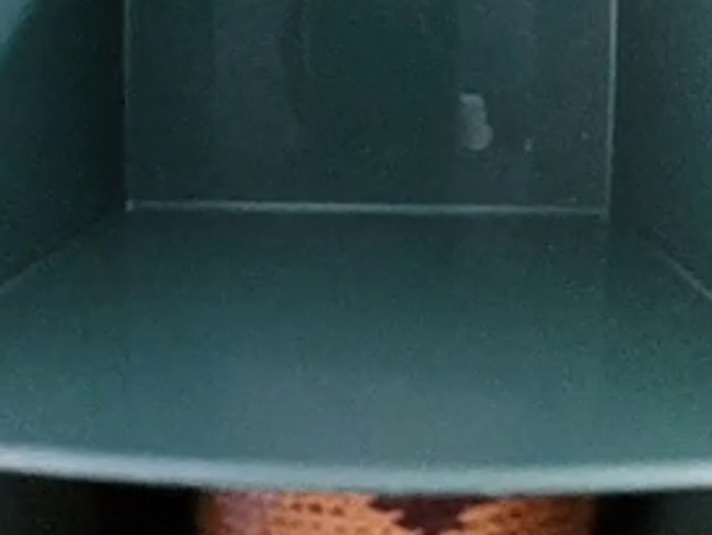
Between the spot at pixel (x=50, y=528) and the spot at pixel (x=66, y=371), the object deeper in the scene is the spot at pixel (x=50, y=528).
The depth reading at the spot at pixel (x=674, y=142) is 0.079 meters.
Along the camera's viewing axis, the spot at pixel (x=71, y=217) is 0.088 meters out.
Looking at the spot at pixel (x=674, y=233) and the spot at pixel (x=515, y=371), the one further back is the spot at pixel (x=674, y=233).
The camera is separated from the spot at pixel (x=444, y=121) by 0.103 meters.
